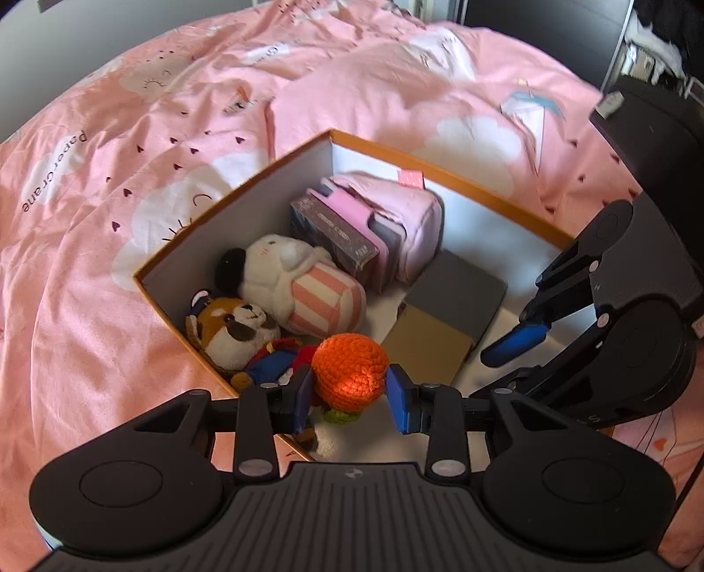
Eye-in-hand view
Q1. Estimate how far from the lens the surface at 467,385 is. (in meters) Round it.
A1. 0.25 m

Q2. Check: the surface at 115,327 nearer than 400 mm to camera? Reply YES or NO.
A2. YES

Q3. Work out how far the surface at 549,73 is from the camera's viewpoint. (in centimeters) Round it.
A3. 37 cm

